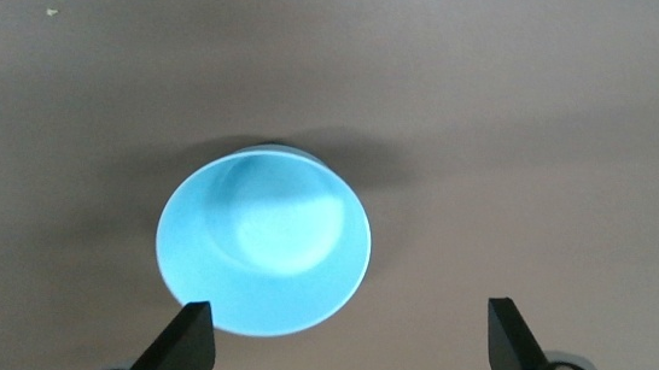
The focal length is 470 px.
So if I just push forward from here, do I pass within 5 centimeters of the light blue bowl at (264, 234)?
no
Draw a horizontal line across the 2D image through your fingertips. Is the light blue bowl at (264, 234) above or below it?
above
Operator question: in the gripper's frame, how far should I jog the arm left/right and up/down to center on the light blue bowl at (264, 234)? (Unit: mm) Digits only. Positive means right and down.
(-66, 20)
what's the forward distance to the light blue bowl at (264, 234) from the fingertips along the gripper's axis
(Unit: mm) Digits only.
146
